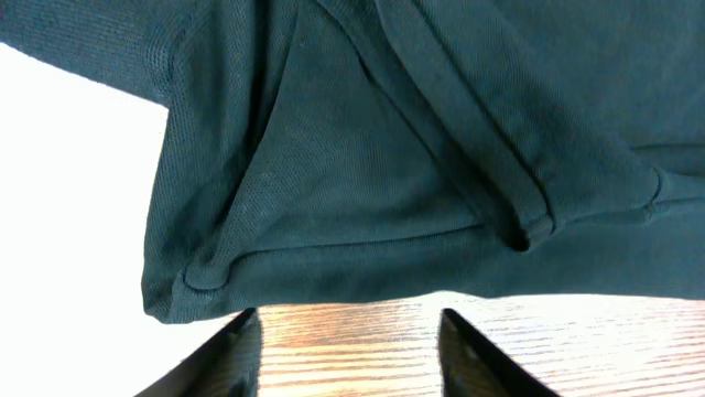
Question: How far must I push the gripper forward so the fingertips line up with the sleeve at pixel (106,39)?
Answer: roughly 4.0 cm

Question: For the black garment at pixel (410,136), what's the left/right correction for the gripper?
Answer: right 2.4 cm

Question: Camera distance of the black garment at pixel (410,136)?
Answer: roughly 14.3 cm

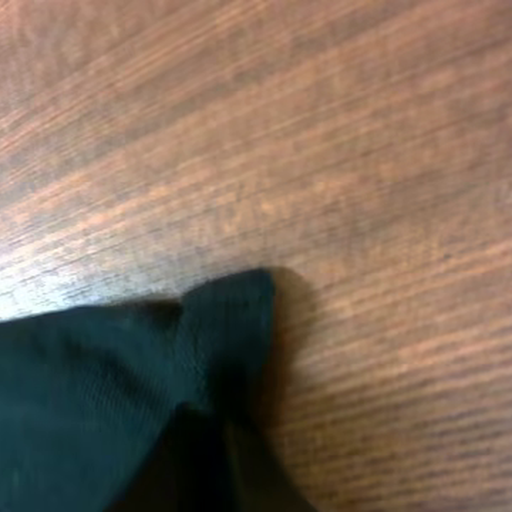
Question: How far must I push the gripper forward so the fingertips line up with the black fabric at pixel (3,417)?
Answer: roughly 2.5 cm

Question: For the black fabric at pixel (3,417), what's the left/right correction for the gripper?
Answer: left 5.8 cm

